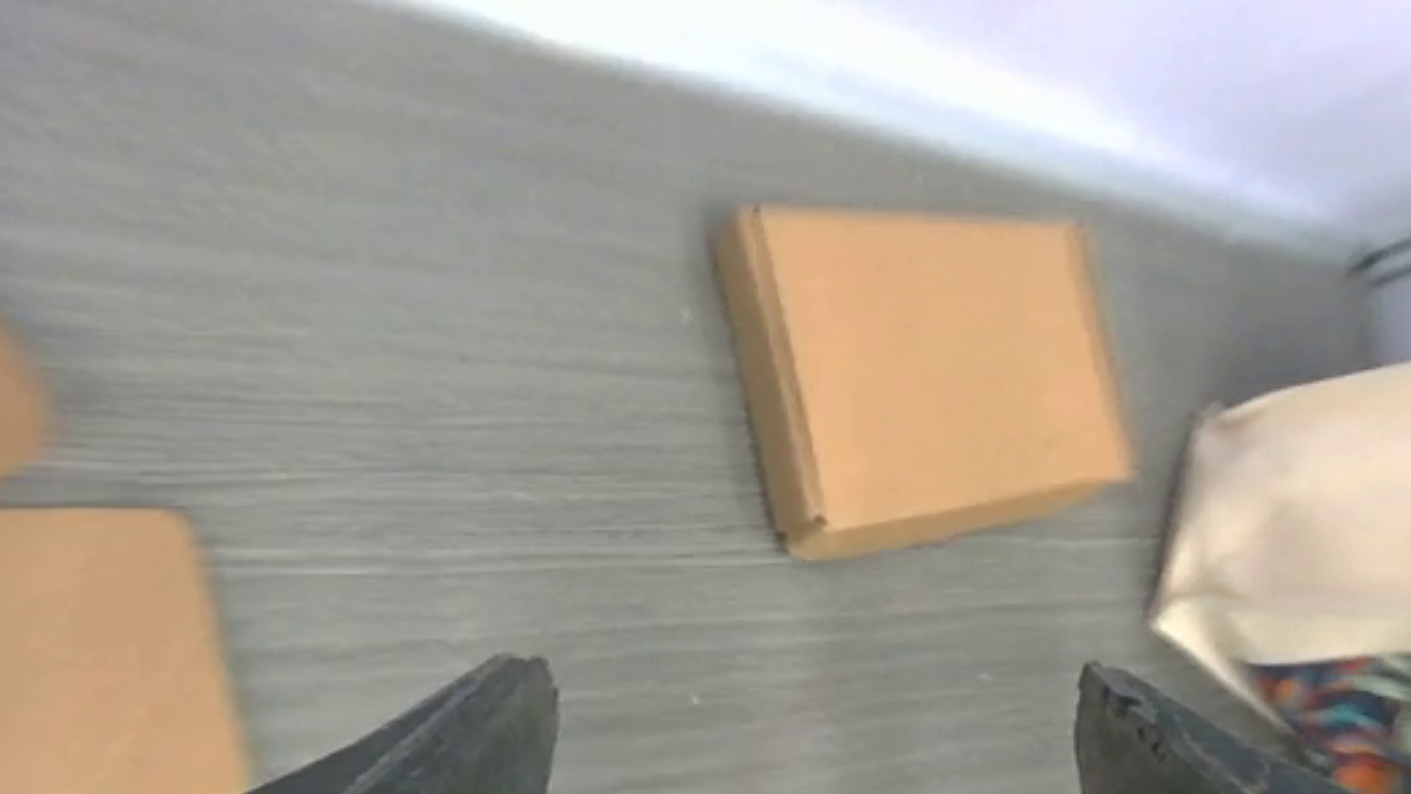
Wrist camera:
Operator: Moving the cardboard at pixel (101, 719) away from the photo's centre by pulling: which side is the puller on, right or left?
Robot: left
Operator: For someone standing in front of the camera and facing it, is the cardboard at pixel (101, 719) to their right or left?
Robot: right
